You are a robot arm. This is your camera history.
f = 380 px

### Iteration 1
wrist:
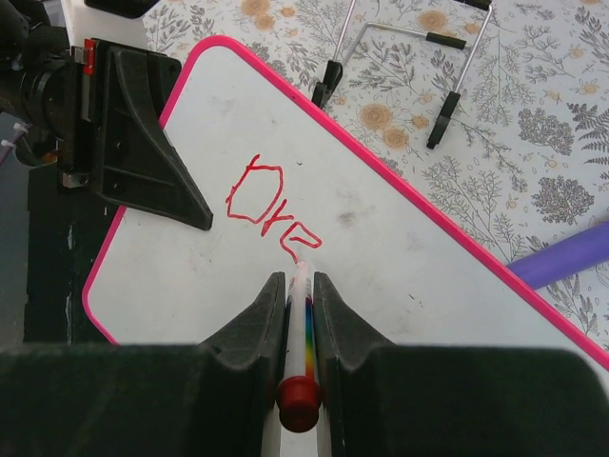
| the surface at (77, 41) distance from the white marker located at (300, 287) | 20.9 centimeters. |

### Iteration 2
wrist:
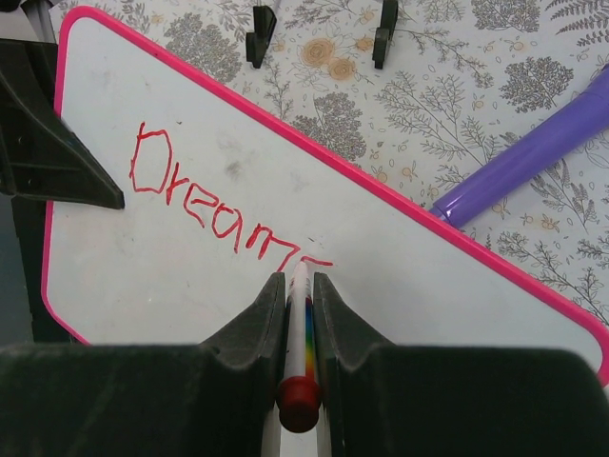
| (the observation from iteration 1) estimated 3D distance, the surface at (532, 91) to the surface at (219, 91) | 41.6 centimeters. |
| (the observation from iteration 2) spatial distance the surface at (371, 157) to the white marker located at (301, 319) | 29.4 centimeters. |
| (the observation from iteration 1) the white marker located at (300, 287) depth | 15.0 centimeters. |
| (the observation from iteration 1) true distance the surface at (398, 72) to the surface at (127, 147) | 37.6 centimeters. |
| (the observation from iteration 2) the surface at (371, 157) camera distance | 38.1 centimeters. |
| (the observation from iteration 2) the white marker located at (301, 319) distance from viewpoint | 11.4 centimeters. |
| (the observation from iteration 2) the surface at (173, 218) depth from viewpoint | 23.9 centimeters. |
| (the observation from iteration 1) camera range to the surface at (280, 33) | 54.2 centimeters. |
